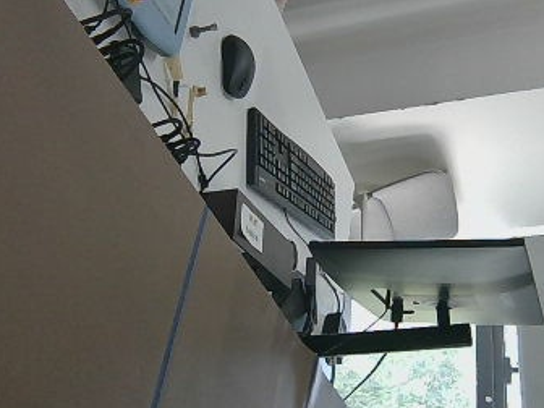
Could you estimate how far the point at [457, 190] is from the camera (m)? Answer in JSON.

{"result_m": 2.731}

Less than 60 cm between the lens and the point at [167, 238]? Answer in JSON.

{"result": false}

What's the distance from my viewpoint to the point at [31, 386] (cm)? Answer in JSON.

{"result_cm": 59.2}

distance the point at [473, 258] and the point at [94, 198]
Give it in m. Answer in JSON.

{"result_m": 0.595}

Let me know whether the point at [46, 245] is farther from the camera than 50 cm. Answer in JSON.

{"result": true}

